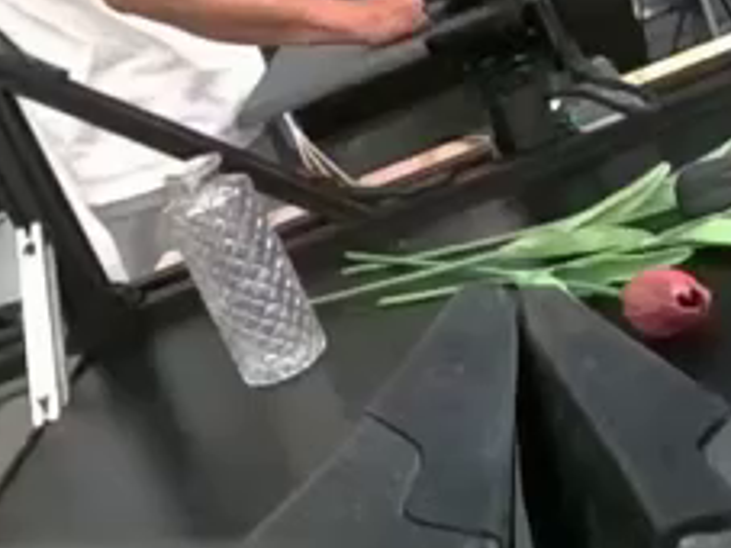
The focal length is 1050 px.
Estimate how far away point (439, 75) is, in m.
1.09
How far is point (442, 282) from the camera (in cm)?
65.2
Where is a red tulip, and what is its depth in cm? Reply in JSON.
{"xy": [664, 304], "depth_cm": 46.4}
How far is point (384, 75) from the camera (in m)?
1.11
